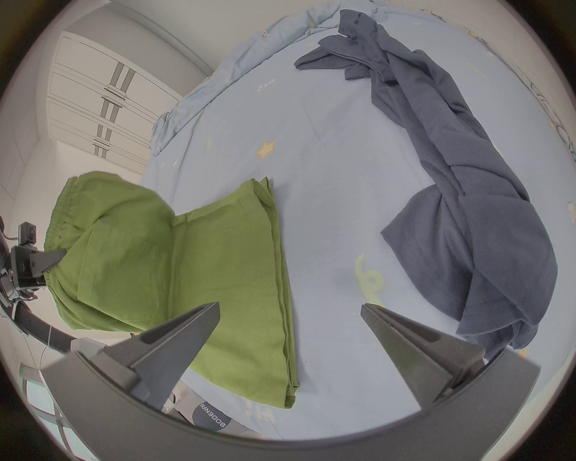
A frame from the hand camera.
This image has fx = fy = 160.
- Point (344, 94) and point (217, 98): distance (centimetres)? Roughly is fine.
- roughly 53 centimetres
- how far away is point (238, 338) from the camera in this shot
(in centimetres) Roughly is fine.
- roughly 17 centimetres
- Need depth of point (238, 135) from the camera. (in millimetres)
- roughly 283 millimetres
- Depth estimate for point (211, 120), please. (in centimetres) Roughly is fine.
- roughly 40 centimetres
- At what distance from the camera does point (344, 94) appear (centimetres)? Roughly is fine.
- roughly 18 centimetres
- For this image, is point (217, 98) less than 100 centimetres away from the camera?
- yes
